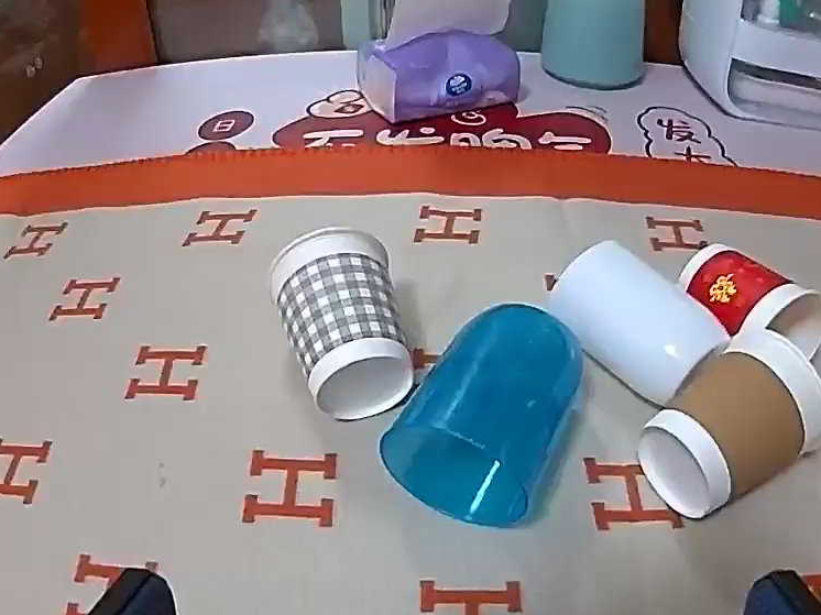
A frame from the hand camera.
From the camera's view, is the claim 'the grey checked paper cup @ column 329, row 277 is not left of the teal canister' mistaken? yes
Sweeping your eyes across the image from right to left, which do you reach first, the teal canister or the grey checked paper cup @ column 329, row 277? the teal canister
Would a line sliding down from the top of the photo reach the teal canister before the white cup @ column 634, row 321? yes
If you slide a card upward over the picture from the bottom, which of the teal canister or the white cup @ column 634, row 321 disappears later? the teal canister
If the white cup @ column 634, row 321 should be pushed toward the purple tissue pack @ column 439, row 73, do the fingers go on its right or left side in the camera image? right
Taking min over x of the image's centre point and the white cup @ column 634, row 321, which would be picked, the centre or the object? the centre
